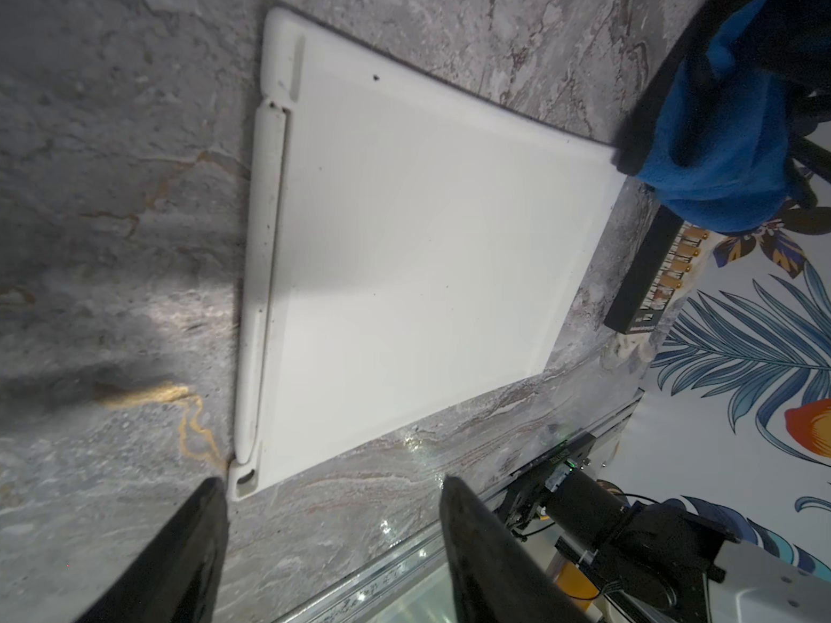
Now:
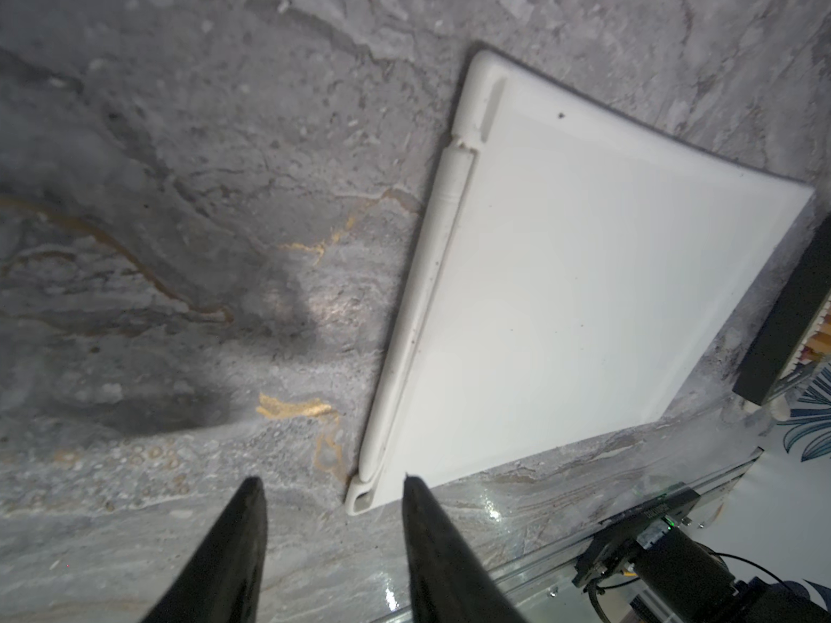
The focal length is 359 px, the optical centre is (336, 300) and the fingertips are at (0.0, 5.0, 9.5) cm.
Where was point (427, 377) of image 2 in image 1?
[290, 349]
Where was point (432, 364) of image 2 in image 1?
[293, 335]
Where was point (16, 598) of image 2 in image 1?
out of view
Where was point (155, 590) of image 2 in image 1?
[4, 621]
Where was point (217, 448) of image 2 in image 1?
[50, 449]
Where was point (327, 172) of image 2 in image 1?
[121, 133]
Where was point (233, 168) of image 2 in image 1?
out of view
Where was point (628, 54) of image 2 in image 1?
[437, 22]
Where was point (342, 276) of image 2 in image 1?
[168, 247]
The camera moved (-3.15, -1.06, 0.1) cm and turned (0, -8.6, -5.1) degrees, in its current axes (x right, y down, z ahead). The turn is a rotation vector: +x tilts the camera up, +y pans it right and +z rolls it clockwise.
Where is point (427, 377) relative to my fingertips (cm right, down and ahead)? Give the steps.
In image 1: (290, 349)
Lens distortion: small
Without the rotation = (290, 349) rotated by (0, 8.6, 5.1) degrees = (340, 347)
Shift in x = 340 - 427 = -87 px
Pixels from centre = 340 - 336 = 4 px
Depth = (focal length * move right - pixels from centre * move ahead) / shift = (359 * (-3.15) - 4 * 0.1) / (-87) = (-1130.85 - 0.4) / (-87) = -1131.25 / (-87) = 13.0 cm
Right of the camera ~ 3.3 cm
Down from the camera ~ 2.6 cm
From the fingertips = (right, down, depth) - fingertips = (3.3, 2.6, 13.0) - (0.0, 5.0, 9.5) = (3.3, -2.4, 3.5) cm
Between the fingers? no
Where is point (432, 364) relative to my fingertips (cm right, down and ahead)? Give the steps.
In image 1: (293, 335)
Lens distortion: small
Without the rotation = (293, 335) rotated by (0, 8.6, 5.1) degrees = (344, 333)
Shift in x = 344 - 432 = -88 px
Pixels from centre = 344 - 336 = 8 px
Depth = (focal length * move right - pixels from centre * move ahead) / shift = (359 * (-3.15) - 8 * 0.1) / (-88) = (-1130.85 - 0.8) / (-88) = -1131.65 / (-88) = 12.9 cm
Right of the camera ~ 3.4 cm
Down from the camera ~ 2.1 cm
From the fingertips = (right, down, depth) - fingertips = (3.4, 2.1, 12.9) - (0.0, 5.0, 9.5) = (3.4, -2.9, 3.4) cm
Between the fingers? no
